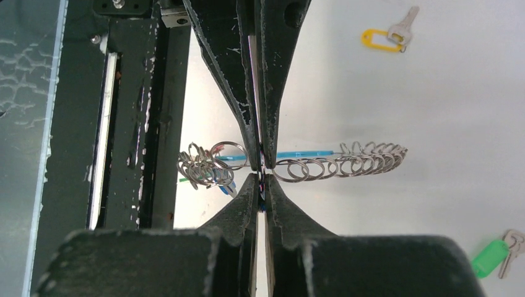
1. Sliding the turquoise sleeve at (303,154) toward the black rail at (130,124)? Push it right or left, as the camera sees it?
left
2. Cropping steadily from the right border, which object starts losing pixels first: the black rail at (130,124) or the turquoise sleeve at (303,154)?
the turquoise sleeve
3. Would a small pan to the right move the yellow key at (378,39) closer to the edge of the picture?
no
4. If the photo were rotated 90 degrees clockwise, would the yellow key at (378,39) appear below or above the green key at (492,255)?
above
